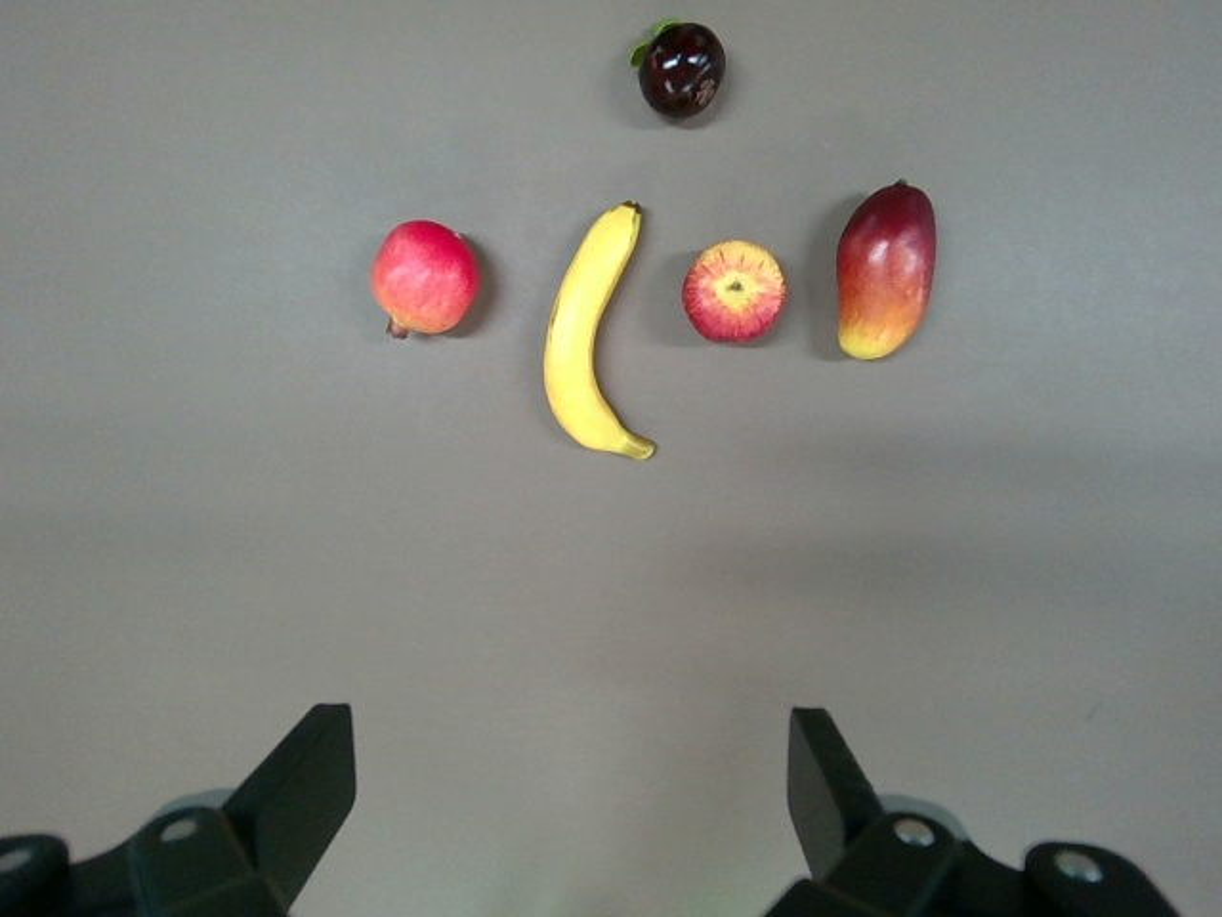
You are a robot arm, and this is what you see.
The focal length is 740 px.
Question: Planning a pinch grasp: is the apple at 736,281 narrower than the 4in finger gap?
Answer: Yes.

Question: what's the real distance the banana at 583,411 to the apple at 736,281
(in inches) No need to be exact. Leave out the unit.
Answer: 6

